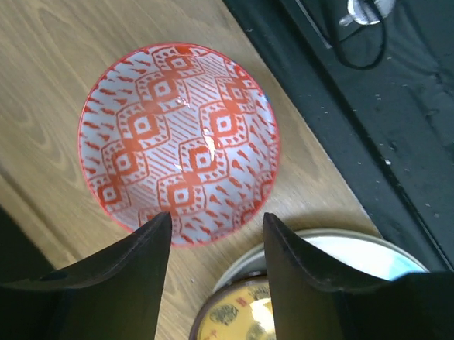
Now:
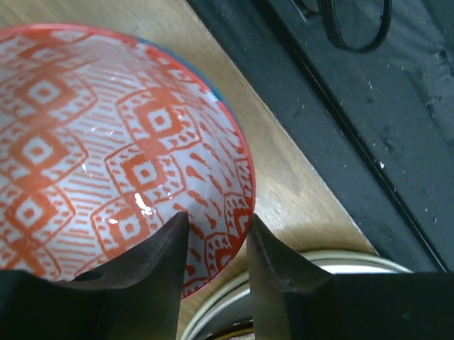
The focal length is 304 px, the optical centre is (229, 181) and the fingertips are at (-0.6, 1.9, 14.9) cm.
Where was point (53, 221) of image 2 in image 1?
[134, 174]
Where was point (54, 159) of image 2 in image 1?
[149, 135]
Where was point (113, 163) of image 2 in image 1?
[184, 148]
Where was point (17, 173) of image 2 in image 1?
[126, 135]
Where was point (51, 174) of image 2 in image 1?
[143, 144]
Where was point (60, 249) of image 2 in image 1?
[133, 193]
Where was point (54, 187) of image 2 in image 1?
[142, 153]
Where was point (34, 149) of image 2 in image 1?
[140, 124]
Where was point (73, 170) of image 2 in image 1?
[157, 145]
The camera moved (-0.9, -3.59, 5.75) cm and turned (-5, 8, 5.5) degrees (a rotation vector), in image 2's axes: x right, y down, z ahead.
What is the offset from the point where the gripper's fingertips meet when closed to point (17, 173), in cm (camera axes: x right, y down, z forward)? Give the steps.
Match in image 1: (126, 135)
Lens distortion: small
Corrected for the turn = (126, 135) rotated by (5, -8, -5.5) degrees = (68, 117)
Shift in y = 117 − 173 = -56 px
Pixels from centre = 117 − 181 = -64 px
Depth = (focal length × move down − pixels from centre × move ahead) ÷ shift = (304 × (-3.59) − (-64) × 5.75) ÷ (-56) = (-1091.36 − (-368)) ÷ (-56) = -723.36 ÷ (-56) = 12.9 cm
Right of the camera = (x − centre x) × depth ÷ focal length = (17 − 229) × 12.9 ÷ 304 = -9.0 cm
Down from the camera = (y − centre y) × depth ÷ focal length = (173 − 181) × 12.9 ÷ 304 = -0.3 cm
Offset = (right, down, depth) − fingertips = (-9.0, -0.3, 12.9) − (-0.6, 1.9, 14.9) = (-8.4, -2.2, -2.0) cm
Between the fingers? no
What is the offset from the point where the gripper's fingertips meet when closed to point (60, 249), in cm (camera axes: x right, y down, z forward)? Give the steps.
Match in image 1: (133, 193)
Lens distortion: small
Corrected for the turn = (133, 193) rotated by (5, -8, -5.5) degrees = (84, 178)
Shift in y = 178 − 249 = -71 px
Pixels from centre = 178 − 181 = -3 px
Depth = (focal length × move down − pixels from centre × move ahead) ÷ shift = (304 × (-3.59) − (-3) × 5.75) ÷ (-71) = (-1091.36 − (-17.25)) ÷ (-71) = -1074.11 ÷ (-71) = 15.1 cm
Right of the camera = (x − centre x) × depth ÷ focal length = (60 − 229) × 15.1 ÷ 304 = -8.4 cm
Down from the camera = (y − centre y) × depth ÷ focal length = (249 − 181) × 15.1 ÷ 304 = 3.4 cm
Offset = (right, down, depth) − fingertips = (-8.4, 3.4, 15.1) − (-0.6, 1.9, 14.9) = (-7.8, 1.5, 0.2) cm
Between the fingers? no
